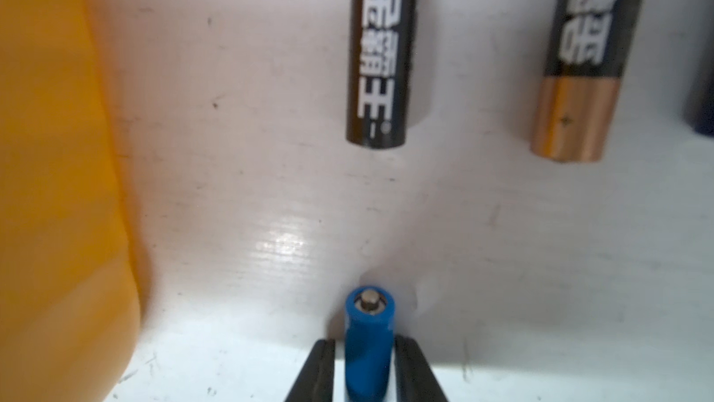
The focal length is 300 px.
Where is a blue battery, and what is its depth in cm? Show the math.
Location: (371, 305)
Endpoints: (345, 369), (389, 369)
Apparent span = 389 - 345 = 44 px
True span ~ 1.2 cm
Distance from the camera = focal length * true span / apparent span = 300 * 1.2 / 44 = 8.2 cm
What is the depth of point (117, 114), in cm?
7.5
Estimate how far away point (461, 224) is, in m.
0.080
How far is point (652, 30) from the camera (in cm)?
6.2
